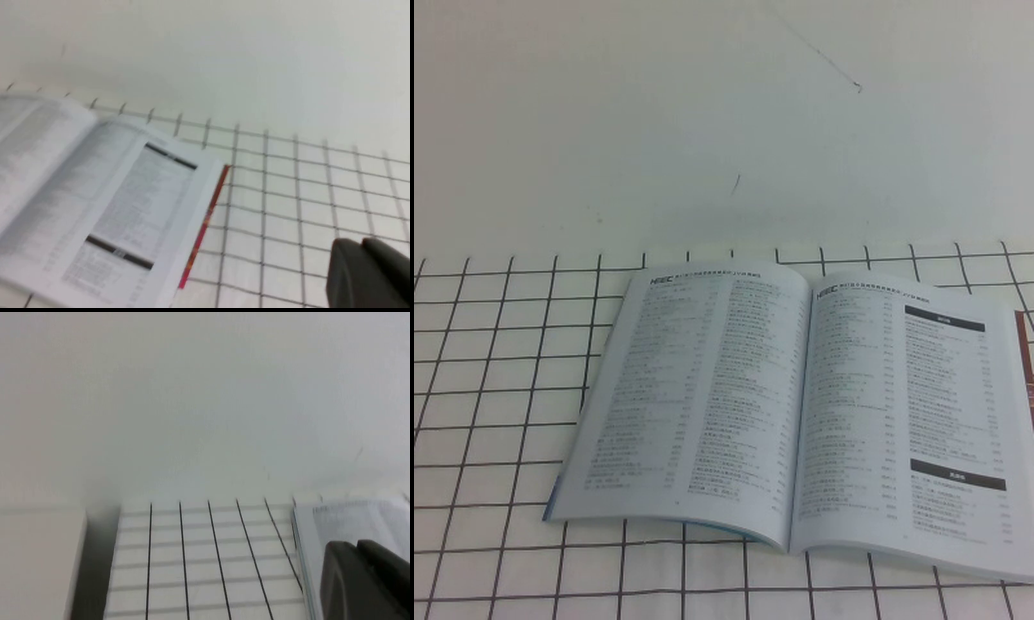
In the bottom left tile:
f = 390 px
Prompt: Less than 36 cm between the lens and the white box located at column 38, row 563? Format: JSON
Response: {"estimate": false}

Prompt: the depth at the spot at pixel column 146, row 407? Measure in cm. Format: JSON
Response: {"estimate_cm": 59.3}

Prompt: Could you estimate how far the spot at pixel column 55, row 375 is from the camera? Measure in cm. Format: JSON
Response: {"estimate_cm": 55.5}

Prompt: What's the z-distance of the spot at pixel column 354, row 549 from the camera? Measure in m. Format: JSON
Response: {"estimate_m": 0.104}

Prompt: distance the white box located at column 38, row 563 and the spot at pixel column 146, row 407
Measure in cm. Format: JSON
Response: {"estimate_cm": 28.1}

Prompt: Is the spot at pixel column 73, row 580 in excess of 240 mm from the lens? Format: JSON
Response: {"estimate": true}

